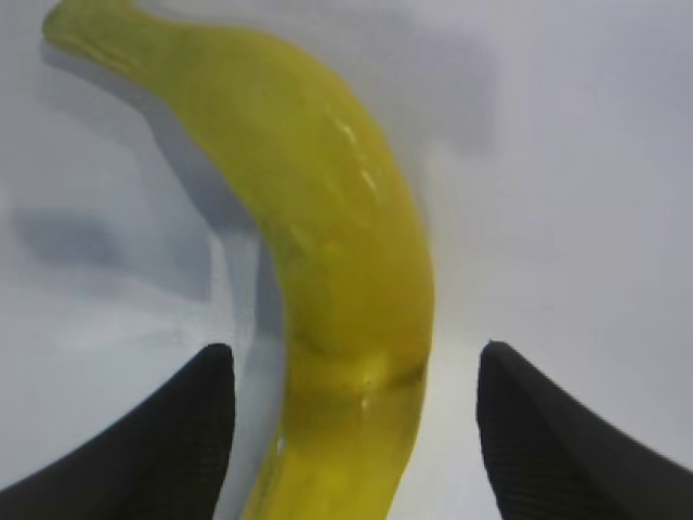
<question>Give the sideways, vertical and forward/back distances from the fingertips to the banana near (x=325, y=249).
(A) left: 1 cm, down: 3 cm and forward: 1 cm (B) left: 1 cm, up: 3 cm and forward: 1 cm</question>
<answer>B</answer>
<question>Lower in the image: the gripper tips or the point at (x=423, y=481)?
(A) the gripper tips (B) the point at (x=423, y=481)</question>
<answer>B</answer>
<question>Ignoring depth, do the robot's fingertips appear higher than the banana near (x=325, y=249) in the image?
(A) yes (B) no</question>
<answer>B</answer>
